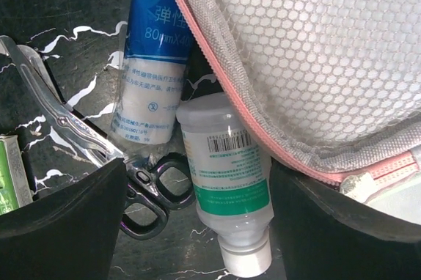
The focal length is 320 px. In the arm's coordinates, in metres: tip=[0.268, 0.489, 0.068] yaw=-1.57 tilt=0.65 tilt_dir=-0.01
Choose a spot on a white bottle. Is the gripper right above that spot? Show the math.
White bottle: at (229, 177)
Going straight down, the gripper lands at: (185, 154)
Error right in the image ~ 0.021 m
Error up in the image ~ -0.009 m
Image right, in the arm's axes = (cos(yaw), sin(yaw)) = (cos(-1.57), sin(-1.57)) = (0.001, -1.000)
Image up, in the arm's axes = (-sin(yaw), cos(yaw)) = (1.000, 0.001)
Move = error right * image right + error up * image up = 0.021 * (0.001, -1.000) + (-0.009) * (1.000, 0.001) = (-0.009, -0.021) m
Target = tip + move = (0.268, 0.489) + (-0.009, -0.021) = (0.259, 0.468) m
Distance to move = sqrt((-0.009)**2 + (-0.021)**2) = 0.023 m
Lined up (within 0.02 m)? 0.023 >= 0.02, so no
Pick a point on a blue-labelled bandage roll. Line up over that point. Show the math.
Blue-labelled bandage roll: at (154, 67)
Going straight down, the gripper lands at: (185, 154)
Error right in the image ~ -0.014 m
Error up in the image ~ 0.042 m
Image right, in the arm's axes = (cos(yaw), sin(yaw)) = (cos(-1.57), sin(-1.57)) = (0.001, -1.000)
Image up, in the arm's axes = (-sin(yaw), cos(yaw)) = (1.000, 0.001)
Move = error right * image right + error up * image up = -0.014 * (0.001, -1.000) + 0.042 * (1.000, 0.001) = (0.042, 0.014) m
Target = tip + move = (0.268, 0.489) + (0.042, 0.014) = (0.310, 0.503) m
Distance to move = sqrt(0.042**2 + 0.014**2) = 0.044 m
Lined up to begin with (within 0.02 m)? 0.044 >= 0.02, so no
